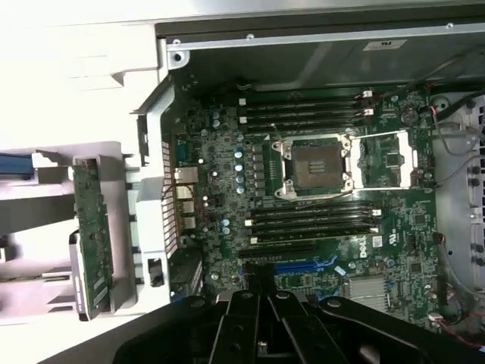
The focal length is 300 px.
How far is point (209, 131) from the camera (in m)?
0.348
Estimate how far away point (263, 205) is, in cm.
35.1
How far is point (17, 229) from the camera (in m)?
0.256
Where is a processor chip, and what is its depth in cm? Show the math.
Pixel: (317, 164)
Edge pixels: (294, 167), (342, 165)
Span in the image = √((342 − 294)² + (167 − 165)²) = 48 px
True span ≈ 5.7 cm
Depth = focal length × true span ÷ span in the image = 300 × 5.7 ÷ 48 = 35.6 cm
